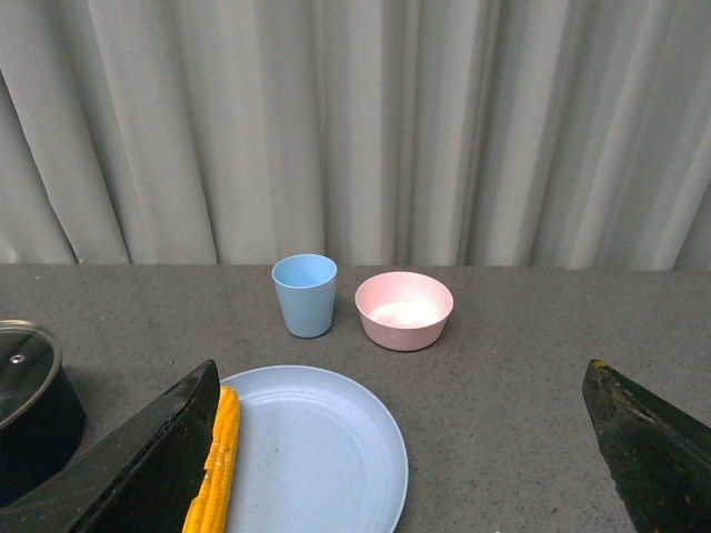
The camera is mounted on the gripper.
the plate located at (322, 454) depth estimate	0.398 m
finger-to-corn gap	0.284 m
side shift to align with the plate located at (322, 454)	left: 0.039 m
